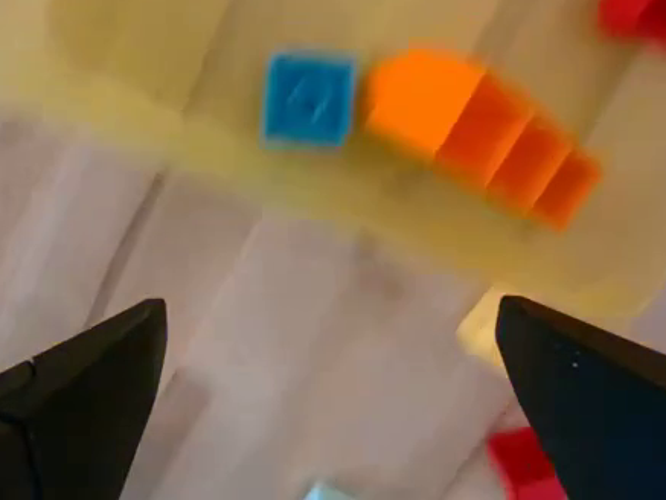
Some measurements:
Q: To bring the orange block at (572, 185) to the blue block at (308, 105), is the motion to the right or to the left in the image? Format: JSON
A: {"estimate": "left"}
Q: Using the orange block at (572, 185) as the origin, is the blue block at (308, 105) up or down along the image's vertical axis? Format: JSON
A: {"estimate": "up"}
